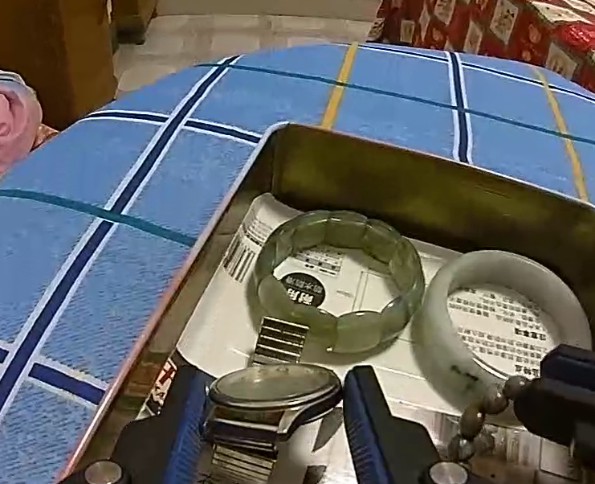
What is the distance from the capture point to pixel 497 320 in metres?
0.19

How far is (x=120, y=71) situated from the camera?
159.4 cm

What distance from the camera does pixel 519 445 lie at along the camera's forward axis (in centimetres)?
15.1

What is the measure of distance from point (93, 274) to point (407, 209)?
13.2cm

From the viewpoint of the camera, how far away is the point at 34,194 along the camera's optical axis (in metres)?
0.21

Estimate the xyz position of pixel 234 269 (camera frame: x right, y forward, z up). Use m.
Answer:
(-0.023, 0.183, -0.010)

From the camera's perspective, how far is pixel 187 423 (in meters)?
0.10

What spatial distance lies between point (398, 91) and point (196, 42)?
1.71m

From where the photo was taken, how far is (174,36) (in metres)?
1.84

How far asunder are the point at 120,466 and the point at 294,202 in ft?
0.52

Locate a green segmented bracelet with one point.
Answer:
(337, 273)

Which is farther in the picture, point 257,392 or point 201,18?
point 201,18

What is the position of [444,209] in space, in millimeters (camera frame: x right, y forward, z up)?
(63, 204, 14)

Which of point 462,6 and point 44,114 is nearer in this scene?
point 462,6

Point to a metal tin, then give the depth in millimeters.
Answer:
[434,174], 195 millimeters

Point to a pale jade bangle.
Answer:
(503, 312)

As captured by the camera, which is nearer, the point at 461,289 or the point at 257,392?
the point at 257,392

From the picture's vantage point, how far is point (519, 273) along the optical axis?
0.20 metres

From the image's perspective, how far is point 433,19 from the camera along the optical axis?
1092 millimetres

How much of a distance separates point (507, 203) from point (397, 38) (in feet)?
4.37

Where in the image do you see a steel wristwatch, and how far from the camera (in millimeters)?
(271, 401), 114 millimeters
